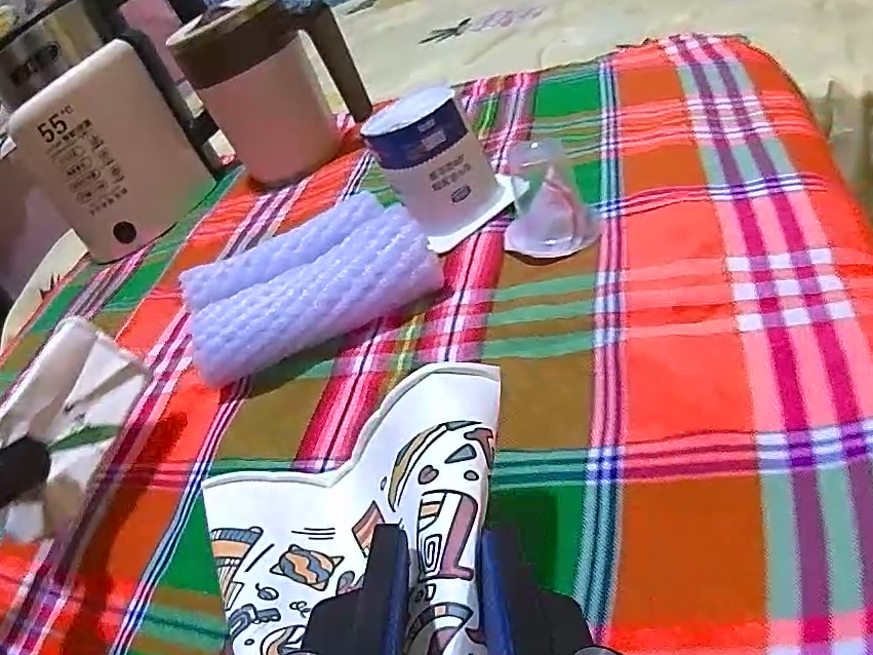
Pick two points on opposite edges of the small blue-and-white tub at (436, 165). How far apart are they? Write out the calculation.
Real span ~ 4.6 cm
Opposite edges: (394, 192), (479, 141)
Span in the image = sqrt((479 - 394)**2 + (192 - 141)**2) = 99 px
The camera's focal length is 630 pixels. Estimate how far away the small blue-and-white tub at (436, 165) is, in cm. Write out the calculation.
Distance = focal length * real span / span in the image = 630 * 4.6 / 99 = 29.3 cm
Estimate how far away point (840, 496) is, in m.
0.144
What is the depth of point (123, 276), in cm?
43.4
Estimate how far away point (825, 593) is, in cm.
13.0
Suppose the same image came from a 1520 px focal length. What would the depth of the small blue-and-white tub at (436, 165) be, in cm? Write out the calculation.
Distance = focal length * real span / span in the image = 1520 * 4.6 / 99 = 70.6 cm
